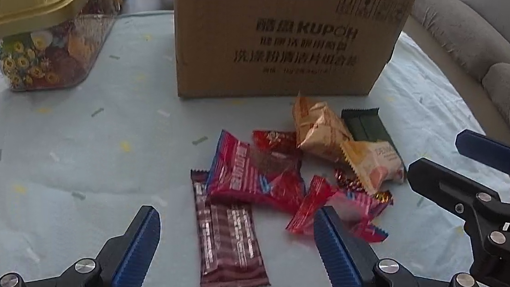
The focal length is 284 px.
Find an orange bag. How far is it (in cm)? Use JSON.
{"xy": [316, 126], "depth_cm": 22.7}
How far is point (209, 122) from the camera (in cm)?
26.9
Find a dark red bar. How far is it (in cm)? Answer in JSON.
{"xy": [231, 246], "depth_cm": 18.7}
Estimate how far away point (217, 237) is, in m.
0.189
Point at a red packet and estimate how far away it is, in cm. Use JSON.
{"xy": [249, 177], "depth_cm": 20.9}
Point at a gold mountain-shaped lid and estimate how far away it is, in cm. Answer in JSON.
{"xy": [51, 8], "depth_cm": 20.9}
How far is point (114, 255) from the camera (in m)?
0.079
